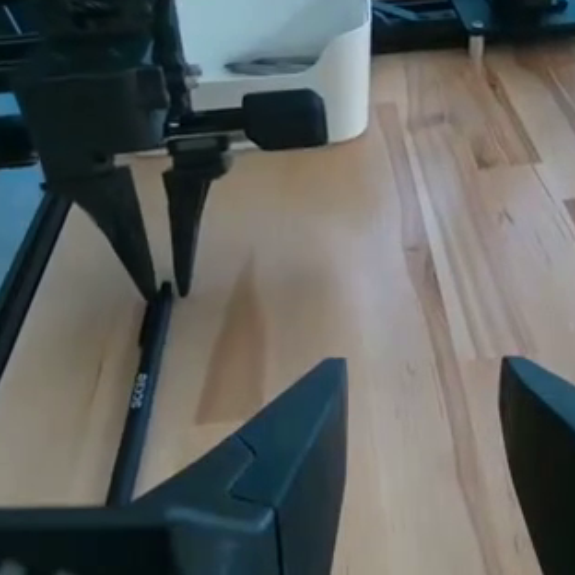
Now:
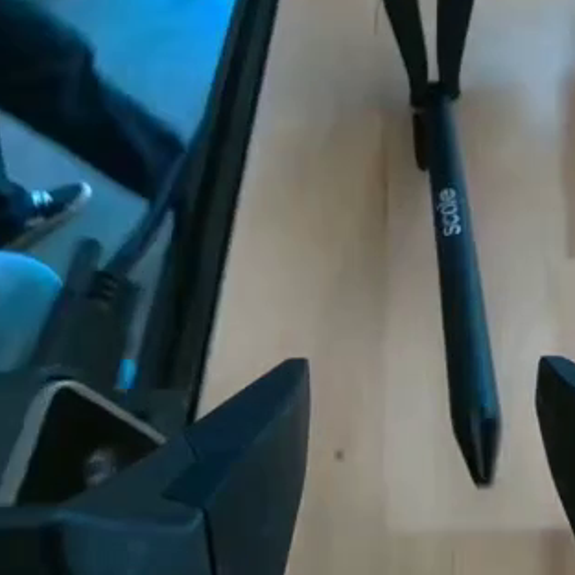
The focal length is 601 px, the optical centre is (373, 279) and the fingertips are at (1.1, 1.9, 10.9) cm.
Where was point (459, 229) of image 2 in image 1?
[141, 403]
